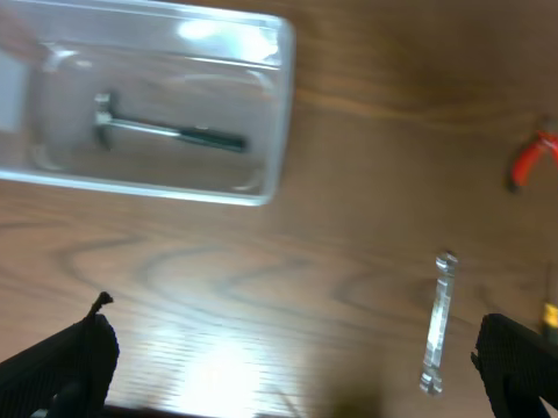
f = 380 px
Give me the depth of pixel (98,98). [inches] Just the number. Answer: 18.3
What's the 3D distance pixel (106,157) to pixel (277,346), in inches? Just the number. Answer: 12.1
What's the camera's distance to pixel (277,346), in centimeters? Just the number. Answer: 44.8
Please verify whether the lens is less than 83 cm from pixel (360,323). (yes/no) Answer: Yes.
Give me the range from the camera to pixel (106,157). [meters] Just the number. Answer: 0.462
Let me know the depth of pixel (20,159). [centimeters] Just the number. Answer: 46.4
